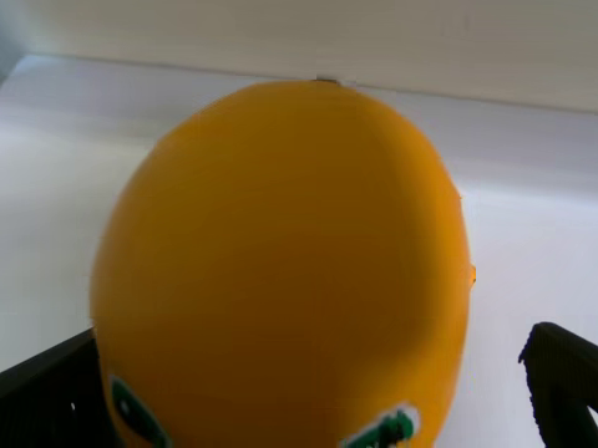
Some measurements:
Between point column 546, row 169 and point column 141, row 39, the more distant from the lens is point column 141, row 39.
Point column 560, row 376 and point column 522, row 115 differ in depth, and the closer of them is point column 560, row 376.
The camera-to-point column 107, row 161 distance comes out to nine inches.
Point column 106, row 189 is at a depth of eight inches.
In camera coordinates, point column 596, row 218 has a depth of eight inches.
